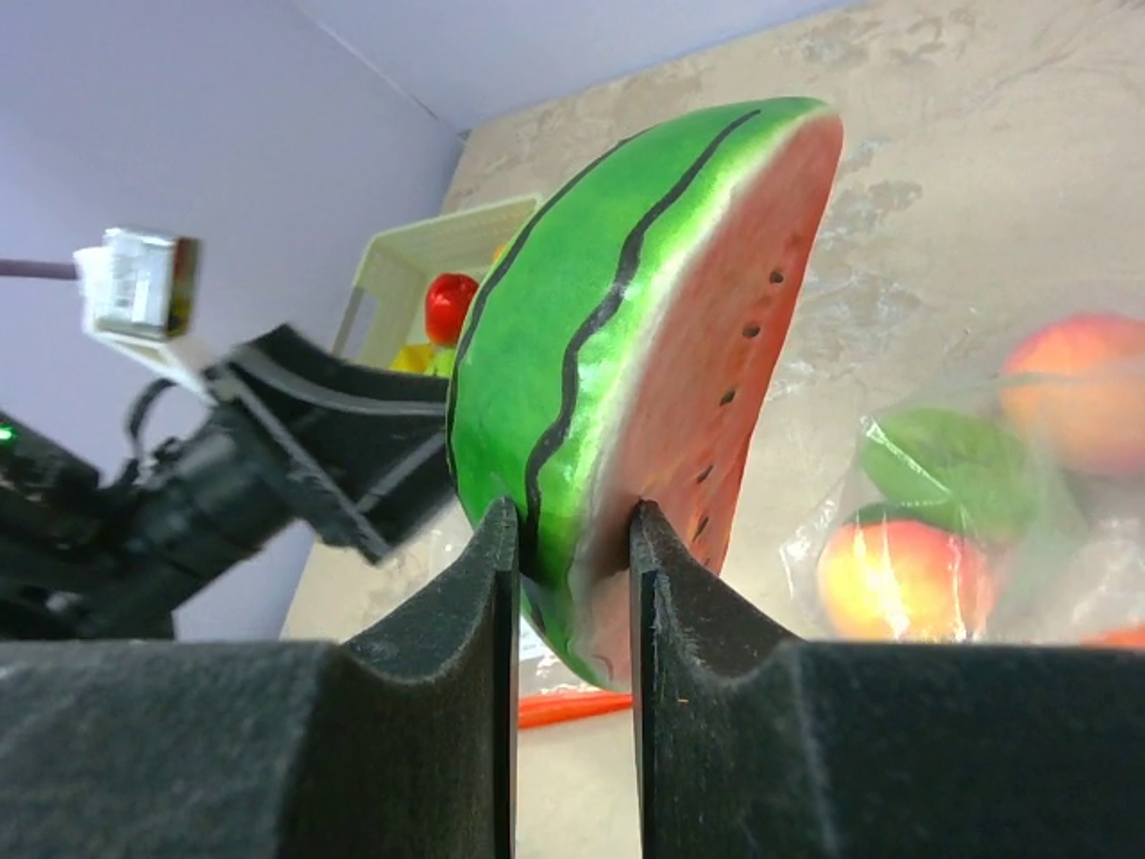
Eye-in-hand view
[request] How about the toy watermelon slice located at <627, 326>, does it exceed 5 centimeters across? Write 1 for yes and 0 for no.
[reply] 1
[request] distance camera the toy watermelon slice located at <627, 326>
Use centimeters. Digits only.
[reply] 11.8
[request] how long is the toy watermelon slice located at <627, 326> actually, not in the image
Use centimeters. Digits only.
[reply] 10.8
